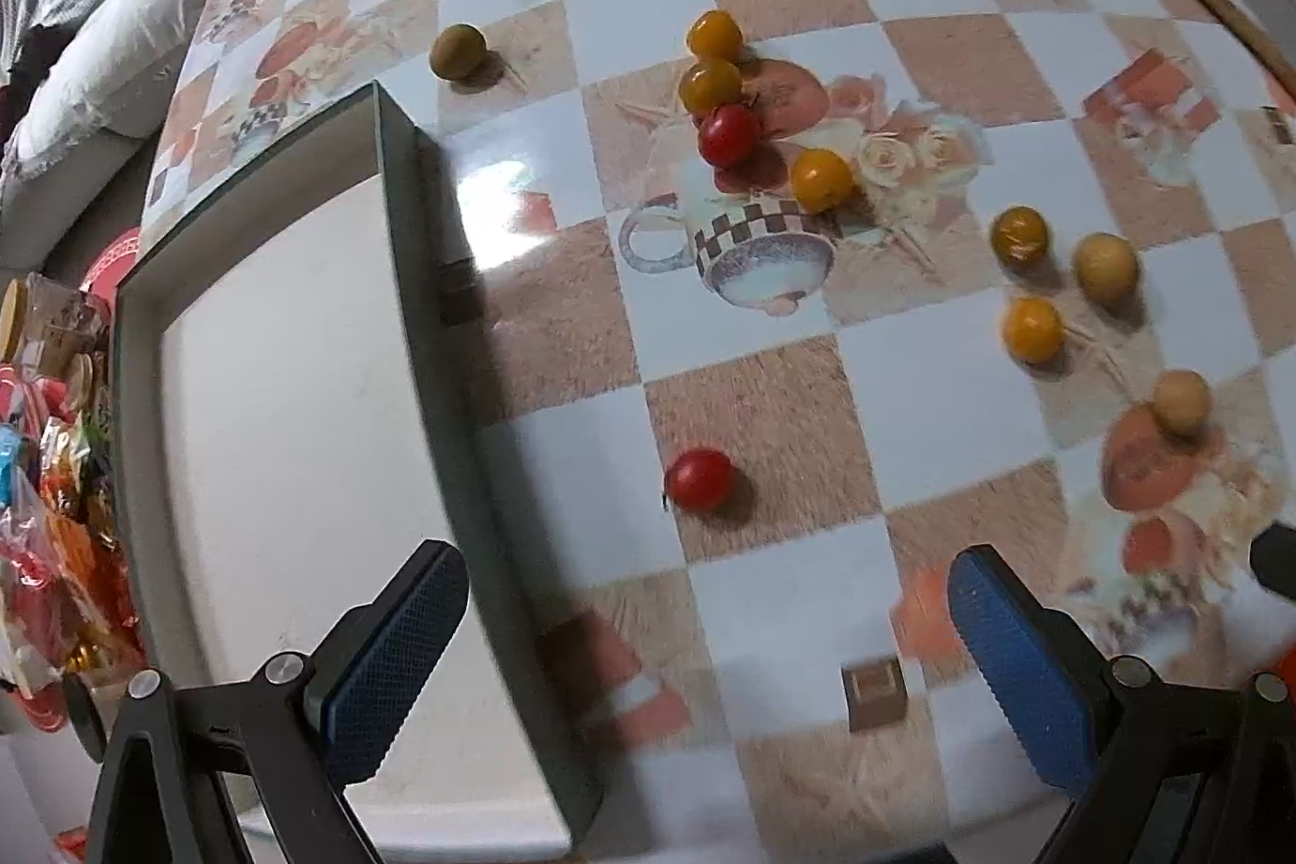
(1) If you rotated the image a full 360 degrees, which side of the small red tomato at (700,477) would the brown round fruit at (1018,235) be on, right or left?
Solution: right
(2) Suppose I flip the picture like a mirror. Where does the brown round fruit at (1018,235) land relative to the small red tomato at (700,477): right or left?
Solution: left
